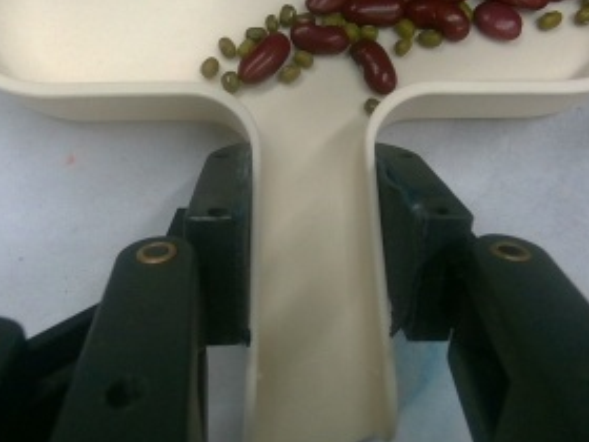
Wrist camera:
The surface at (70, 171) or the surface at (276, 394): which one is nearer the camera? I'd say the surface at (276, 394).
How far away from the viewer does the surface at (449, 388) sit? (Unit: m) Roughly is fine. It's 0.10 metres away.
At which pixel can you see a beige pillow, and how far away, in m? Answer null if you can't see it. null
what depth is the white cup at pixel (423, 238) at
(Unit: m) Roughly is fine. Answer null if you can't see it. null
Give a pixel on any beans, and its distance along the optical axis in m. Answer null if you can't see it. (388, 11), 0.11 metres
